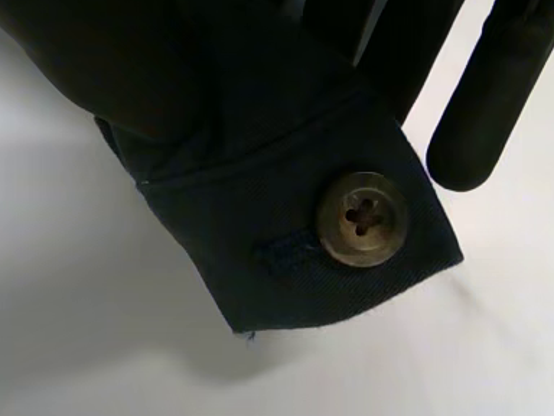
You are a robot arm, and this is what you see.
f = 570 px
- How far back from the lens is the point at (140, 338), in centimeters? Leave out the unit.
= 16.4
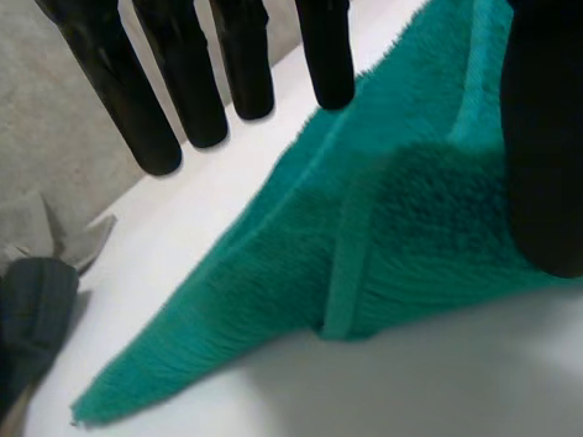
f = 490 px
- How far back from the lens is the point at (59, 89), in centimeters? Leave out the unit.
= 51.2
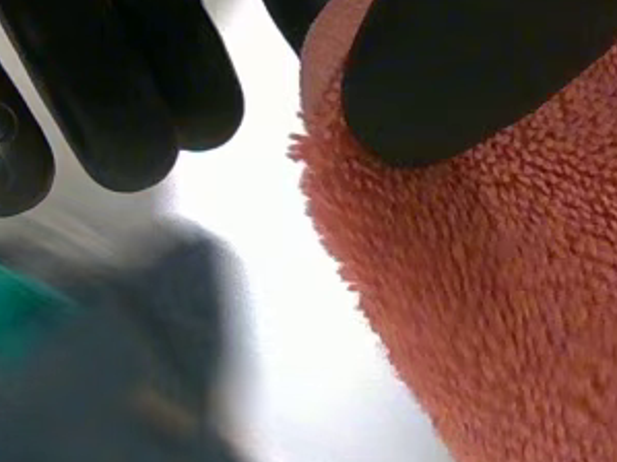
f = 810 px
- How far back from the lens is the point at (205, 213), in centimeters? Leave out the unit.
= 49.3
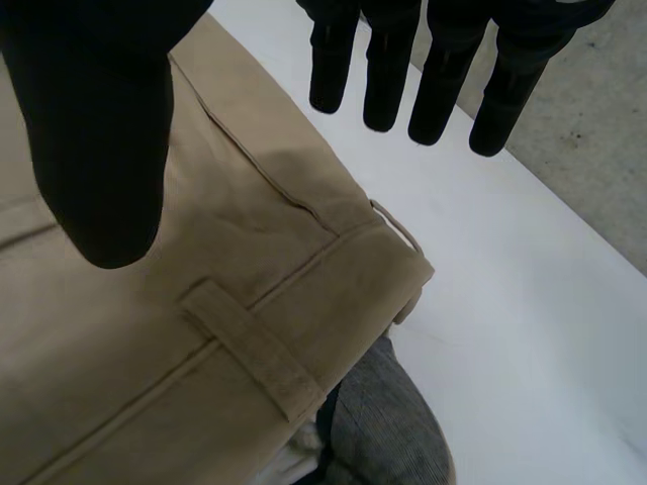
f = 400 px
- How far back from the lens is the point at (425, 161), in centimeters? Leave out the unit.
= 40.8
